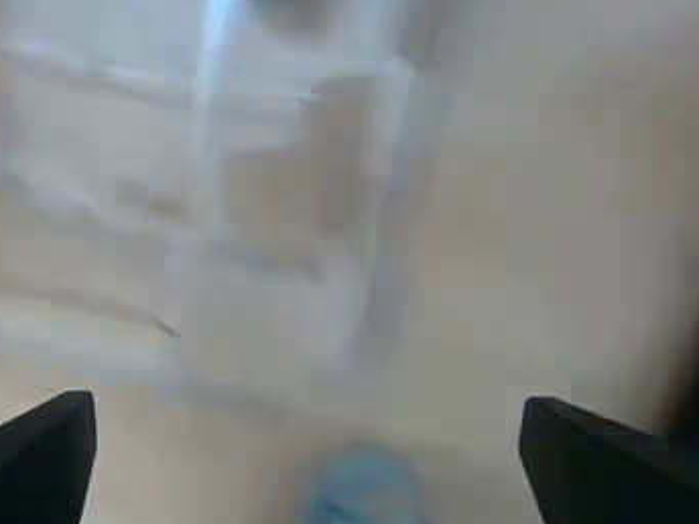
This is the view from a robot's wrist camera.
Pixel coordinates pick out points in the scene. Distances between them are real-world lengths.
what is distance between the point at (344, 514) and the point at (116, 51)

My estimate is 20.2 centimeters.

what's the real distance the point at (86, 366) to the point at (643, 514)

I'd say 24.3 centimeters.

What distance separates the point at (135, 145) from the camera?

Looks like 25.3 centimeters.

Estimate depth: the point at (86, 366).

Estimated at 27.3 centimeters.

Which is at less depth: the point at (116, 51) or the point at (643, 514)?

Pretty sure it's the point at (643, 514).

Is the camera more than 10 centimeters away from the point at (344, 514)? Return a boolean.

true

